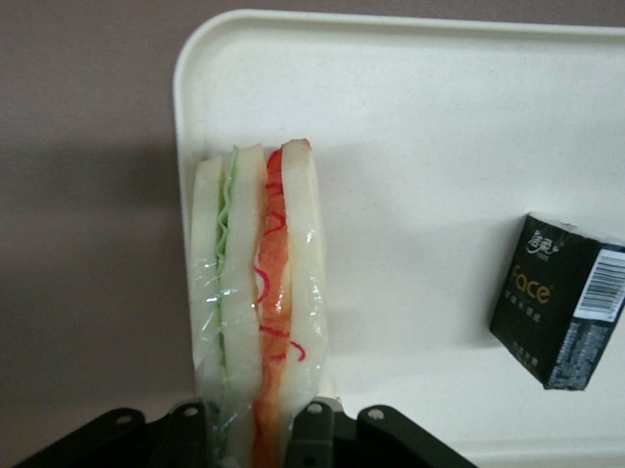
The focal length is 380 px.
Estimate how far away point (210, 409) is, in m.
0.109
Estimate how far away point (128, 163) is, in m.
0.189
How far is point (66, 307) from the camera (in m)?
0.208
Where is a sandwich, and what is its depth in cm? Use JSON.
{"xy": [260, 292], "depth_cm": 11.8}
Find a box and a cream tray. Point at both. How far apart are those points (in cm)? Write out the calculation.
Box: pixel (566, 300), depth ≈ 17.6 cm
Cream tray: pixel (439, 117), depth ≈ 19.3 cm
Difference across the image ≈ 10.6 cm
Depth difference = 19.3 - 17.6 = 1.7 cm
Distance = sqrt(difference across the image^2 + depth difference^2) = sqrt(10.6^2 + 1.7^2) = 10.7 cm
